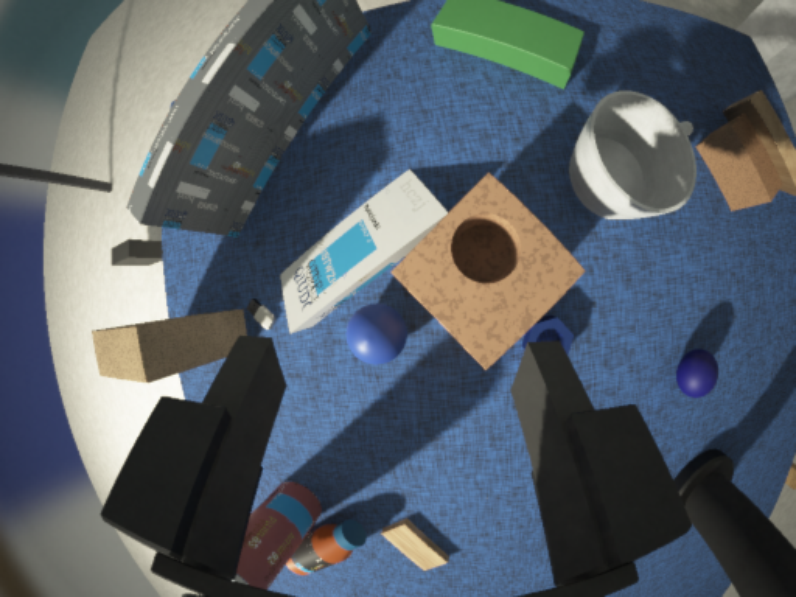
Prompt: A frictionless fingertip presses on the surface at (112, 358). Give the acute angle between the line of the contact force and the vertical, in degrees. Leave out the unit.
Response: 0

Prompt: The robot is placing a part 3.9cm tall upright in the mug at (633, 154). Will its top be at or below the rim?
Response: yes

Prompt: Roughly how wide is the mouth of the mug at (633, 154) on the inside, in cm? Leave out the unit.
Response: 7.6

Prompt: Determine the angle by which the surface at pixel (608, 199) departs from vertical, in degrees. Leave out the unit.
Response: 4

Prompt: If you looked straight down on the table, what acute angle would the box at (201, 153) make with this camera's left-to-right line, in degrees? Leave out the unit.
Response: 57

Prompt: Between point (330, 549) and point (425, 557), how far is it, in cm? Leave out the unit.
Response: 9.3

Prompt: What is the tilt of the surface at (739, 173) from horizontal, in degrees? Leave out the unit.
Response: 90

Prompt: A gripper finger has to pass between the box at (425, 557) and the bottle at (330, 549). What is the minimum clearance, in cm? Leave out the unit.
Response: 1.5

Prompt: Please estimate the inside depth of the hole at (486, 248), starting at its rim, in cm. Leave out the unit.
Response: 3.9

